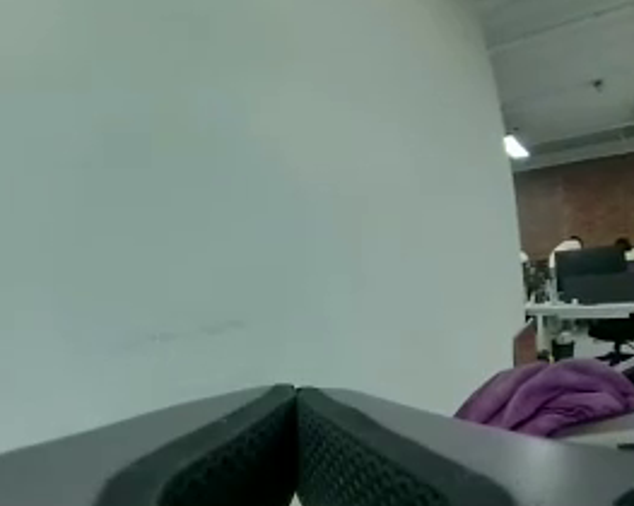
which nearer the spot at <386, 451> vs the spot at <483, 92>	the spot at <386, 451>
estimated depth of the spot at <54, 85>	22.0 cm
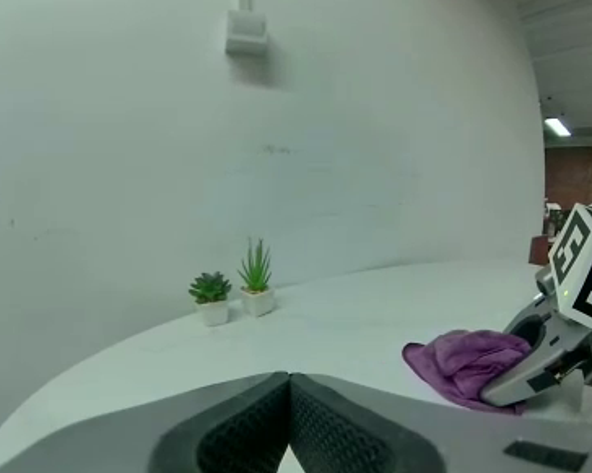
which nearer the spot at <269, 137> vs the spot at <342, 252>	the spot at <269, 137>
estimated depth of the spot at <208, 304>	37.5 cm
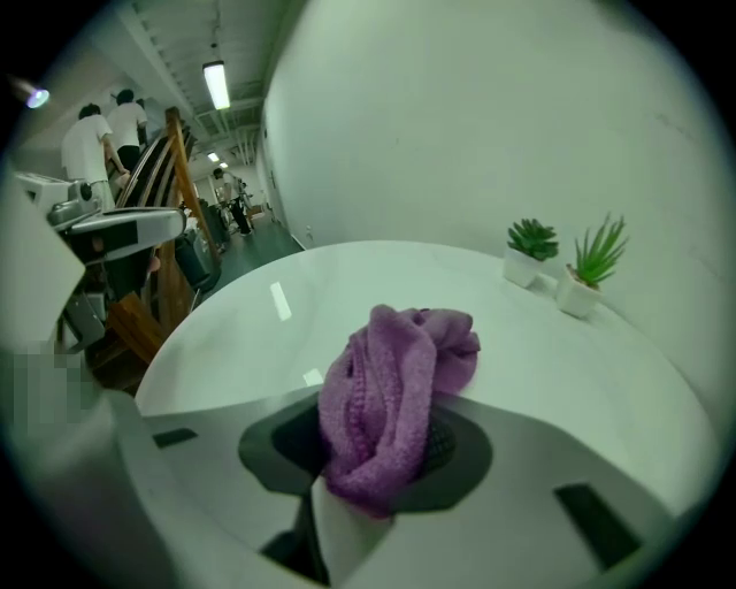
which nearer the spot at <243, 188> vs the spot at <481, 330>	the spot at <481, 330>
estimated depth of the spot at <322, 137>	70.3 cm
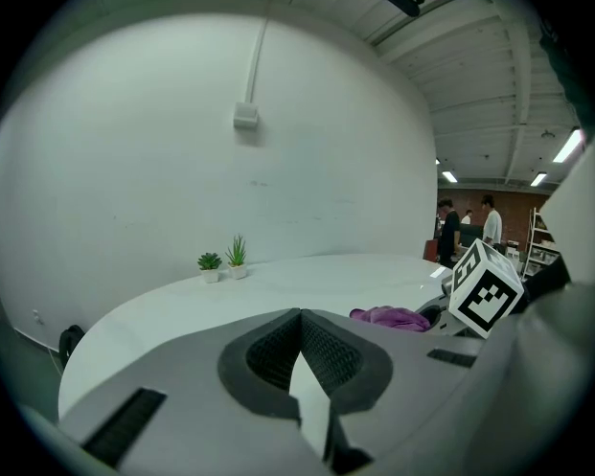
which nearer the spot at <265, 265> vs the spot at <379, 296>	the spot at <379, 296>
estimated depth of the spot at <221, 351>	5.4 cm
